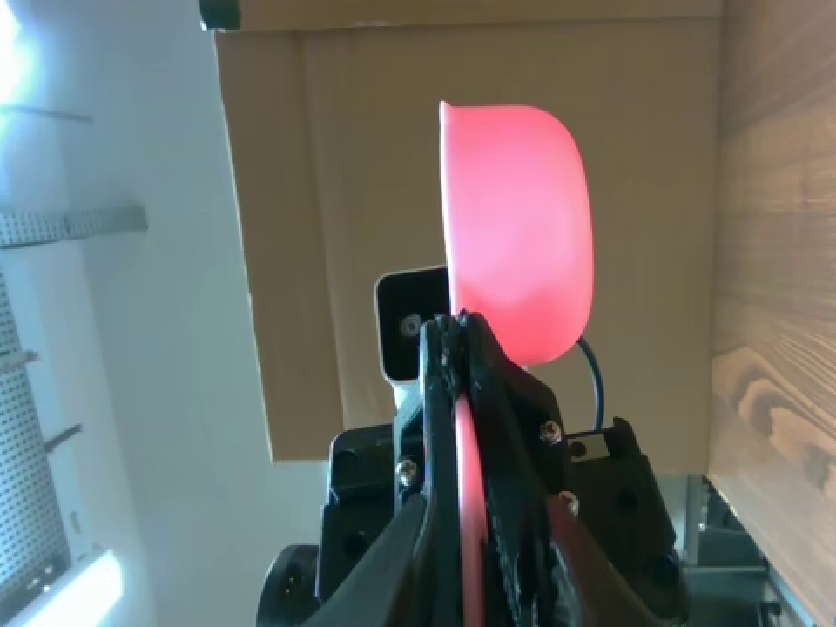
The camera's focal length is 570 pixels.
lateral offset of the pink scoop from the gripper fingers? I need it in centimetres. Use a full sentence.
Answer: The side offset from the fingertips to the pink scoop works out to 0.7cm to the right.
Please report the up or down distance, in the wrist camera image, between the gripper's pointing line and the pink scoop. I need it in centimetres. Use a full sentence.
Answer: In the wrist view, the vertical jog that puts the tool tip in line with the pink scoop is 3.4cm up.
